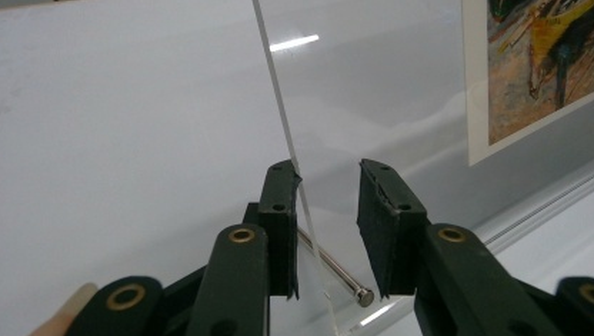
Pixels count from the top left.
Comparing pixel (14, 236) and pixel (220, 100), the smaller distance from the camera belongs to pixel (14, 236).
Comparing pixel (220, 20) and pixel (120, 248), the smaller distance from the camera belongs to pixel (120, 248).
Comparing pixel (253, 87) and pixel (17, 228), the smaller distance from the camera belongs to pixel (17, 228).
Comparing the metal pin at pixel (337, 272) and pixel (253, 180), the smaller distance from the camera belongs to the metal pin at pixel (337, 272).
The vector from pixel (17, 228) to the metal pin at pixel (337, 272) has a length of 18 centimeters.
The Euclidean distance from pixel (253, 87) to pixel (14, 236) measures 18 centimeters.
